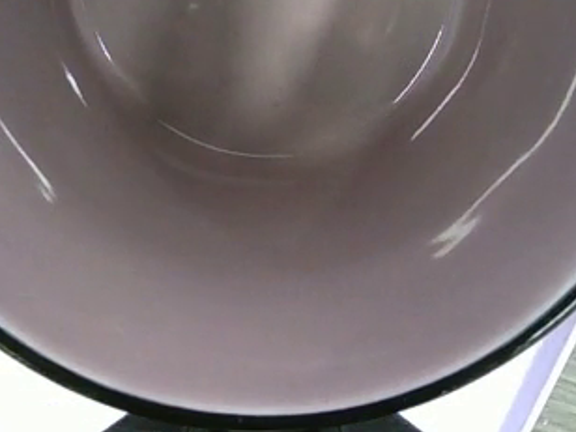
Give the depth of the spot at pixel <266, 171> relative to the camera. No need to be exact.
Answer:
It's about 6 in away.
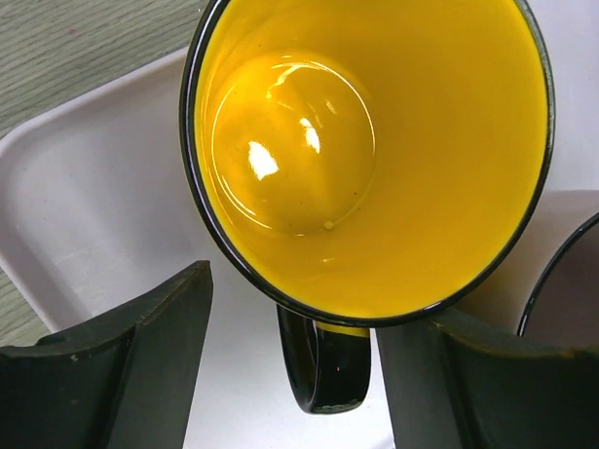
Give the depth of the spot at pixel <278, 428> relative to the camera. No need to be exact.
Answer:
It's about 7 in away.
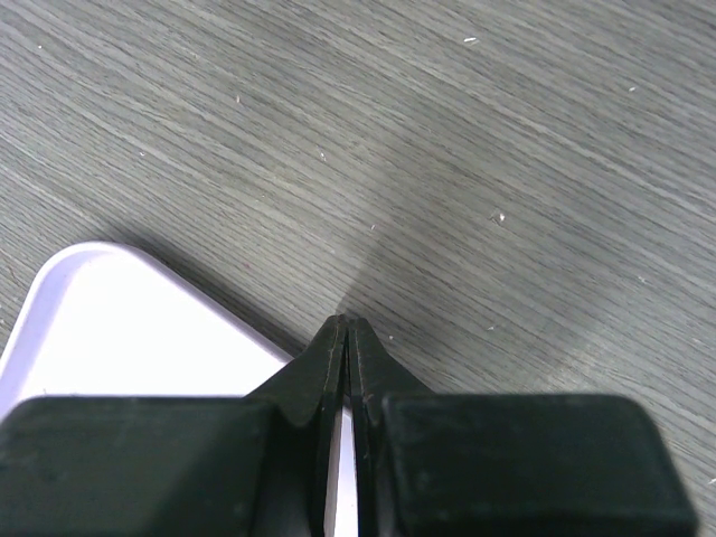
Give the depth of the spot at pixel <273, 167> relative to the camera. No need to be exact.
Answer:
It's about 6 in away.
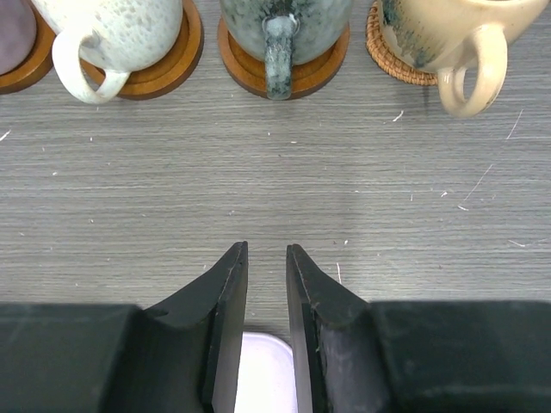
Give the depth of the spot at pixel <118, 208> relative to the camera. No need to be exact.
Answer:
It's about 11 in away.
